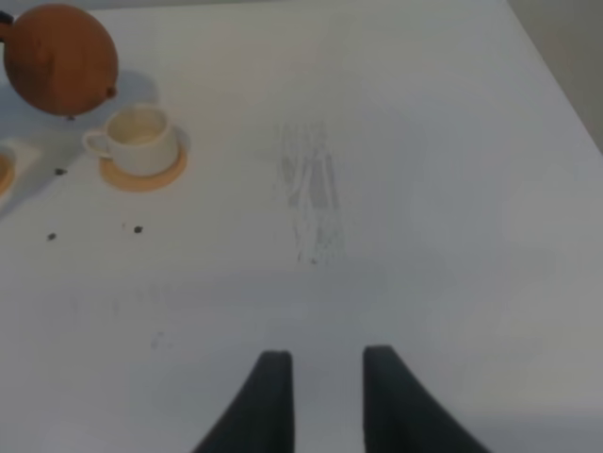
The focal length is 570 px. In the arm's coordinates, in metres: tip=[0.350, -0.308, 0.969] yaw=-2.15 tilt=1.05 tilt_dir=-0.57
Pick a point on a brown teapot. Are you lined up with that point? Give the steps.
Brown teapot: at (59, 51)
Where the gripper would land if lowered straight down: below the picture
Error right in the picture: about -0.174 m
Error up in the picture: about 0.302 m
Picture right, in the arm's axes = (cos(yaw), sin(yaw)) = (cos(-2.15), sin(-2.15)) = (-0.547, -0.837)
Picture up, in the arm's axes = (-sin(yaw), cos(yaw)) = (0.837, -0.547)
Move = error right * picture right + error up * picture up = -0.174 * (-0.547, -0.837) + 0.302 * (0.837, -0.547) = (0.348, -0.020) m
Goal = tip + move = (0.350, -0.308) + (0.348, -0.020) = (0.698, -0.328) m
Length of the move = sqrt(0.348^2 + (-0.020)^2) = 0.349 m
Lined up (within 0.02 m)? 0.349 >= 0.02, so no
